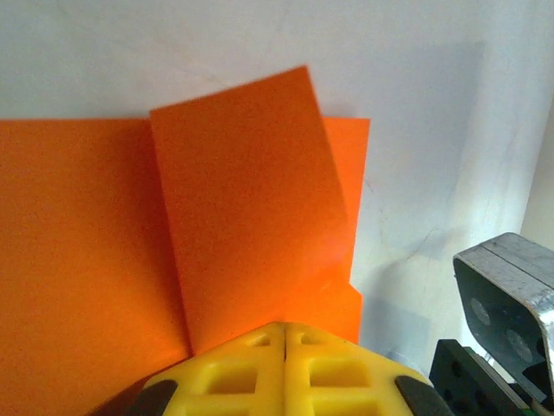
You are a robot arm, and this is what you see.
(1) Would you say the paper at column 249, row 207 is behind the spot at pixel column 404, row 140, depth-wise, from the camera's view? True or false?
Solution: False
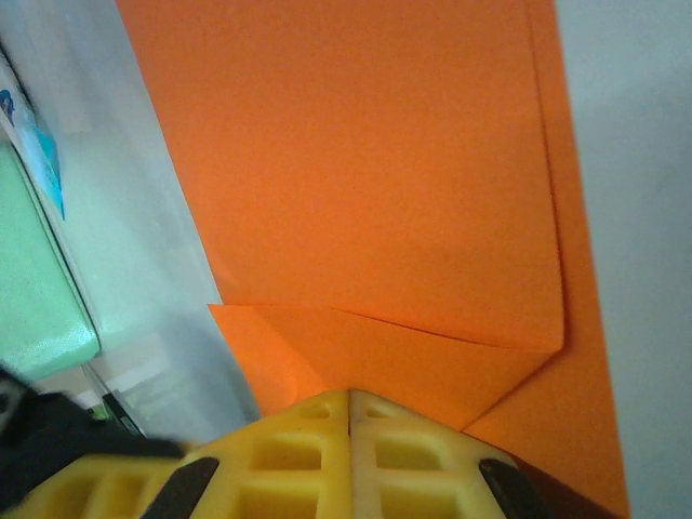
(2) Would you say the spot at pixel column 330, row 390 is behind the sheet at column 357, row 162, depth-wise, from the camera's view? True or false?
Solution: True
